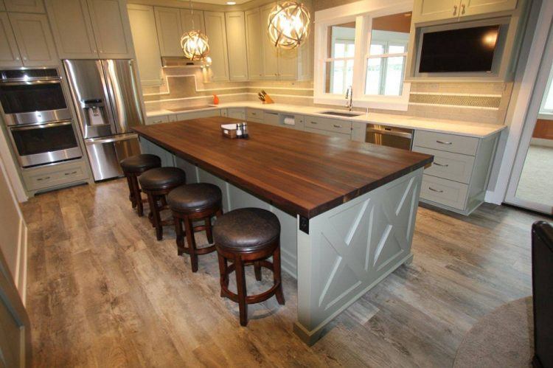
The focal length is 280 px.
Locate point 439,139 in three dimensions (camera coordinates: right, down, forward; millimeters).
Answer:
(1670, -460, 2896)

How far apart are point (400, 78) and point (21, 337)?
474 cm

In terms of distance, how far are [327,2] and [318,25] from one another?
1.09 feet

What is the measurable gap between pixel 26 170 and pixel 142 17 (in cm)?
288

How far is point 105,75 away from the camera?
3945 millimetres

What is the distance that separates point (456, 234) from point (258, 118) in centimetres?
378

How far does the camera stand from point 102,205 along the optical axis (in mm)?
3529

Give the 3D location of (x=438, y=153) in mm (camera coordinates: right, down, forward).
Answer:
(1681, -322, 2943)

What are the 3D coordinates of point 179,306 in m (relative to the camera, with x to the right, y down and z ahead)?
(-0.66, 0.84, 1.94)

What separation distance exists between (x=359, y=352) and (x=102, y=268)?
2.09m

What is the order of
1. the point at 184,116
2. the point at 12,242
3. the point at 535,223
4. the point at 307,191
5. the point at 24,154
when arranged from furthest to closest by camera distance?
1. the point at 184,116
2. the point at 24,154
3. the point at 12,242
4. the point at 307,191
5. the point at 535,223

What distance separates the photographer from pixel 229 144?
241cm

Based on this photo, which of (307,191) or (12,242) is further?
(12,242)

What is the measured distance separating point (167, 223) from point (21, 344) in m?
1.31

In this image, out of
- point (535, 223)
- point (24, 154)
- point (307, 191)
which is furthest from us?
point (24, 154)

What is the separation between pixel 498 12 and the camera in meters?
2.49

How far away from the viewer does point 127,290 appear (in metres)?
2.10

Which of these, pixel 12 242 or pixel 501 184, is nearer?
pixel 12 242

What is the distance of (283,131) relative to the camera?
2857mm

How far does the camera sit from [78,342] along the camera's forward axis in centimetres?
171

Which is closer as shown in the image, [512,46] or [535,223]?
[535,223]

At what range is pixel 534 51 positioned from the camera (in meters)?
2.64

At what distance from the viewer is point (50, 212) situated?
3.41 metres
